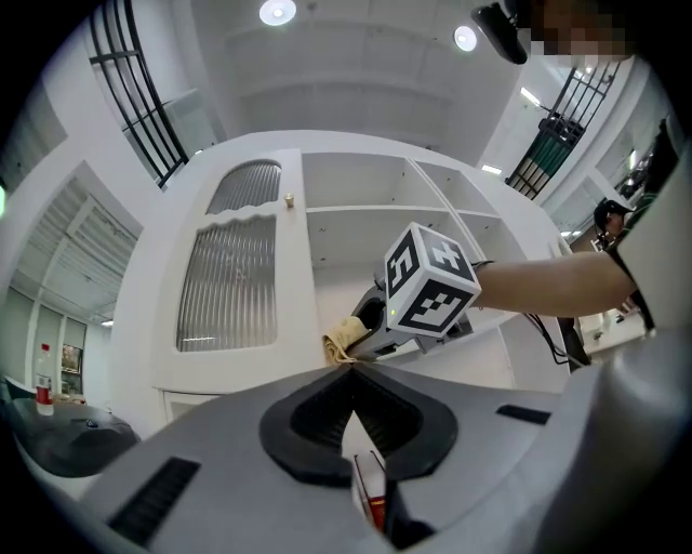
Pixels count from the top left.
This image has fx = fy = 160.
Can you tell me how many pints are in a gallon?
Eight pints

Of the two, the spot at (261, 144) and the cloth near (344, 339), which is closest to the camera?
the cloth near (344, 339)

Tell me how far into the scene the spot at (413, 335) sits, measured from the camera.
6.1 in

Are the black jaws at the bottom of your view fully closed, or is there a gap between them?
There's a gap between them

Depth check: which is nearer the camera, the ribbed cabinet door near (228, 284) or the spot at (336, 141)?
the ribbed cabinet door near (228, 284)

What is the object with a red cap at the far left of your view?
A bottle

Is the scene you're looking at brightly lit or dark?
Brightly lit

